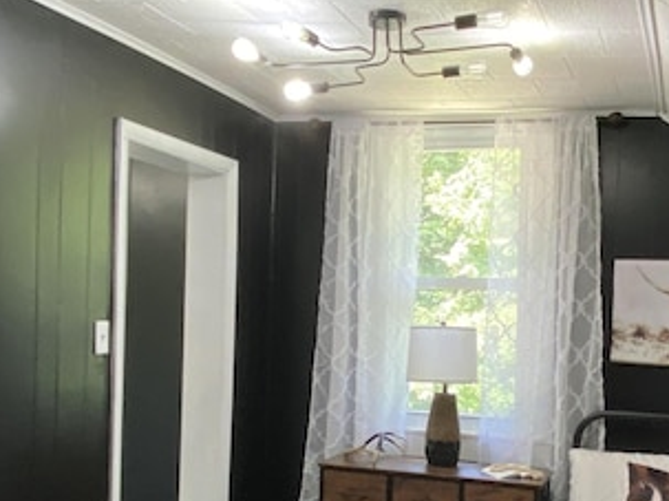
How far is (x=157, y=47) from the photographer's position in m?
3.17

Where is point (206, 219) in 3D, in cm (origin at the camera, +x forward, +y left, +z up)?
(375, 54, 12)

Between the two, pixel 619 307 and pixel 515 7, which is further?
pixel 619 307

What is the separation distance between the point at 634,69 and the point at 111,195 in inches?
72.6

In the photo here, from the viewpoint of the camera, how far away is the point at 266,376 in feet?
13.3

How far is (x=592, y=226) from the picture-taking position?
137 inches

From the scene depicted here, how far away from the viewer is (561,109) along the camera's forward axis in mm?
3570

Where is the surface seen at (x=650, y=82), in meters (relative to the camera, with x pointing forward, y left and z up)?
(3.07, -1.16, 0.62)

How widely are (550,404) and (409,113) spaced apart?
1428 mm

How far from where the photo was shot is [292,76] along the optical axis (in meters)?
3.40

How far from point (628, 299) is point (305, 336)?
1514 millimetres

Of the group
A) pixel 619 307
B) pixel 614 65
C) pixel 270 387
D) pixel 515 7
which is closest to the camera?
pixel 515 7

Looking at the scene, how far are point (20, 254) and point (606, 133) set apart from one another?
233cm

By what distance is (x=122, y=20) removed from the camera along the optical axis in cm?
290

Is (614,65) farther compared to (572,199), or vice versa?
(572,199)

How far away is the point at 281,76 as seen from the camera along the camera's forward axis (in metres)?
3.42

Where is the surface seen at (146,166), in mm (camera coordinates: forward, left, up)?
(4279, 885, 389)

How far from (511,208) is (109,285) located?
167 cm

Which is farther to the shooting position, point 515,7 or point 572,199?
point 572,199

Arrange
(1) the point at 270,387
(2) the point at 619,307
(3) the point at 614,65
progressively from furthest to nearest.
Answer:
(1) the point at 270,387, (2) the point at 619,307, (3) the point at 614,65

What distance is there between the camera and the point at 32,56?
268 cm

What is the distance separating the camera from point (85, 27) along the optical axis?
289cm

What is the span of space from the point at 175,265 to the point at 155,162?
2.75 ft
